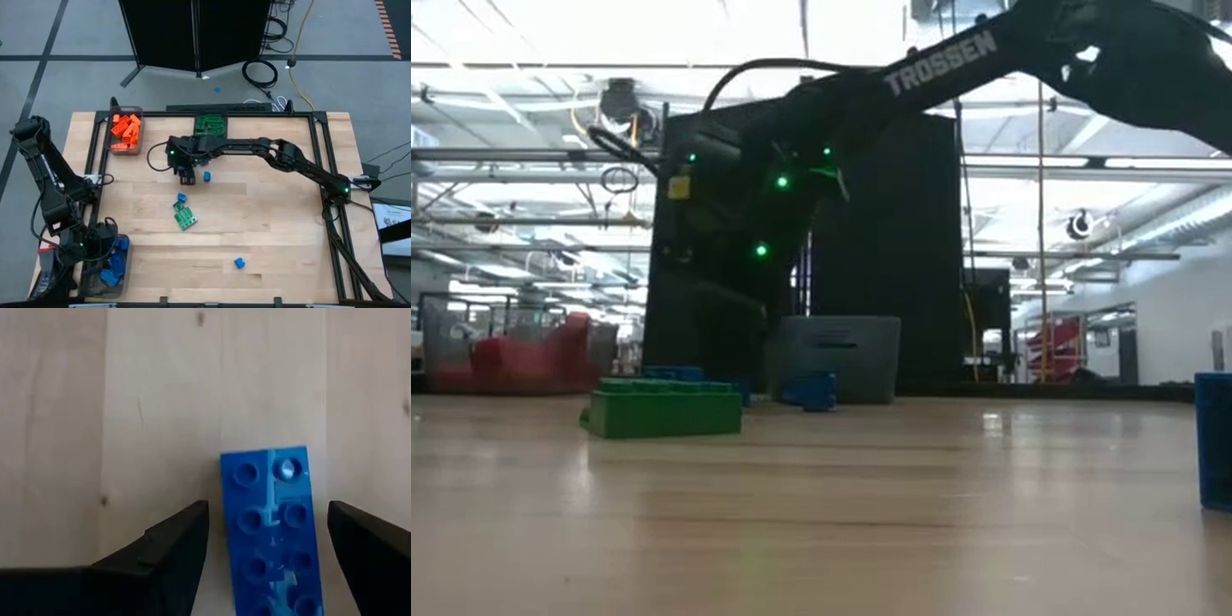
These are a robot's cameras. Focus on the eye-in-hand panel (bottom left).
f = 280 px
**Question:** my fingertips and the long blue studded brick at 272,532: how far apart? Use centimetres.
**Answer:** 1.9 centimetres

